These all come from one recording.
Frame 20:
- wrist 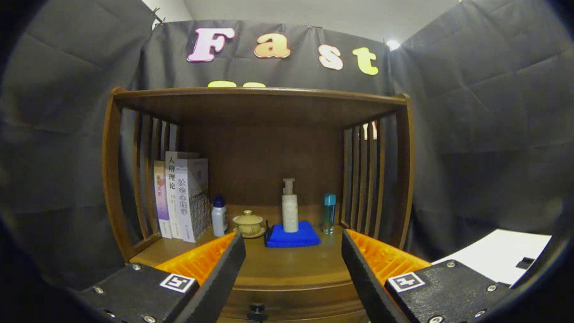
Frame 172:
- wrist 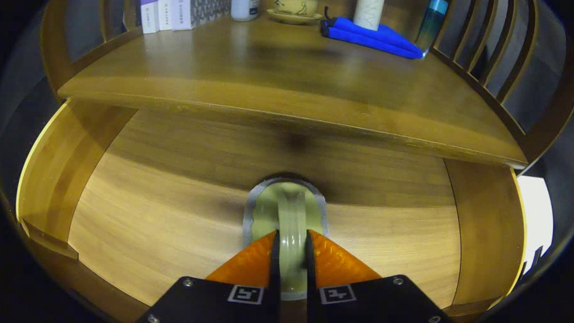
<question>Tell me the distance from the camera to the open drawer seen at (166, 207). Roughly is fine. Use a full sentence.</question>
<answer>As far as I can tell, the open drawer seen at (166, 207) is 18 centimetres from the camera.</answer>
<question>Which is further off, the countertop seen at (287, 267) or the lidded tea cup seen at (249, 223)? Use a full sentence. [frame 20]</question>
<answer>Of the countertop seen at (287, 267) and the lidded tea cup seen at (249, 223), the one farther from the camera is the lidded tea cup.</answer>
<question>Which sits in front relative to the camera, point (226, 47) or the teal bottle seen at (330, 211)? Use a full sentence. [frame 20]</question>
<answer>Point (226, 47) and the teal bottle seen at (330, 211) differ in depth, and the closer of them is the teal bottle seen at (330, 211).</answer>
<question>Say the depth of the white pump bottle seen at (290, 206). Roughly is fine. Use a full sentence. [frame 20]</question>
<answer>The depth of the white pump bottle seen at (290, 206) is 56 centimetres.</answer>
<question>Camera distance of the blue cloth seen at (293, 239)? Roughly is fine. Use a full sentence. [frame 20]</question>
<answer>The blue cloth seen at (293, 239) appears at a camera distance of 50 centimetres.</answer>
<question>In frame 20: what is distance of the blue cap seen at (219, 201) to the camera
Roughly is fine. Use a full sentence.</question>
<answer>The camera depth at the blue cap seen at (219, 201) is 52 centimetres.</answer>
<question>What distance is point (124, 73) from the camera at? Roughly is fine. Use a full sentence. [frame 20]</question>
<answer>Point (124, 73) has a depth from the camera of 79 centimetres.</answer>
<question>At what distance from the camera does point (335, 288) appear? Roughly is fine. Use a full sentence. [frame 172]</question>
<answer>Relative to the camera, point (335, 288) sits at a depth of 7 centimetres.</answer>
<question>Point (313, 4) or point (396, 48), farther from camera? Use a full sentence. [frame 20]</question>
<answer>Ranking point (313, 4) and point (396, 48) by depth, the farther comes out as point (313, 4).</answer>
